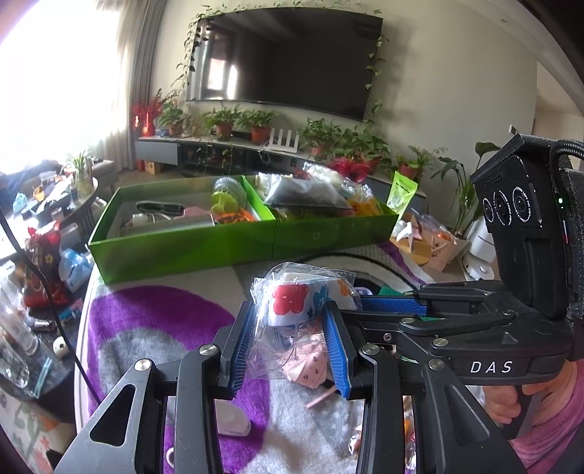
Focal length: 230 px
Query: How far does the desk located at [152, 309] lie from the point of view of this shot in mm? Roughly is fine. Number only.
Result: 230
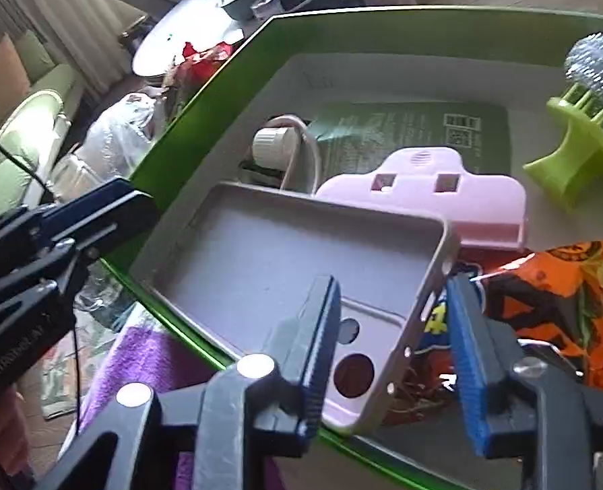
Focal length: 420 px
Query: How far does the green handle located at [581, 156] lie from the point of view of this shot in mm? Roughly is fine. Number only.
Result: 130
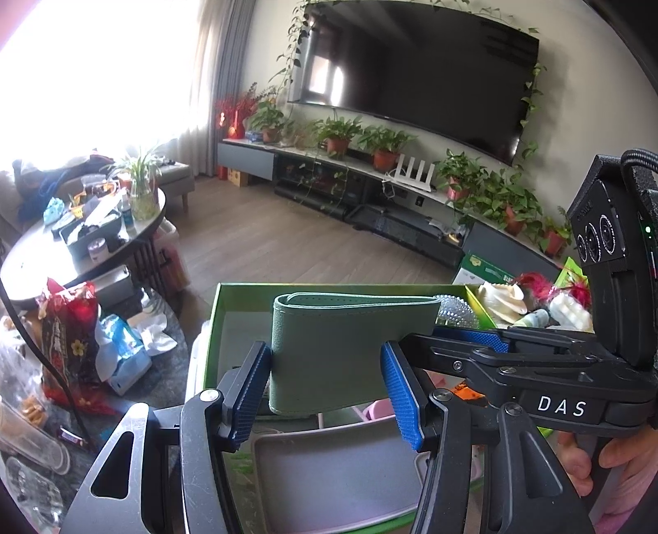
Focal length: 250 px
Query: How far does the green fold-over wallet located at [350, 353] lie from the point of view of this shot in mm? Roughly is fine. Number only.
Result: 117
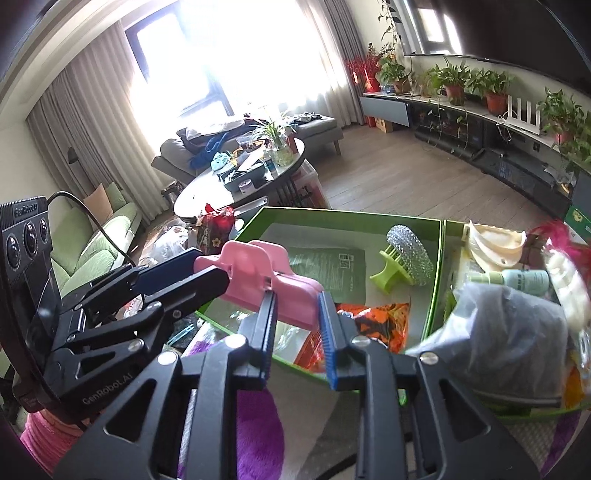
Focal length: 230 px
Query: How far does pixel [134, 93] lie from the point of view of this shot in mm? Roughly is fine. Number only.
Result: 1435
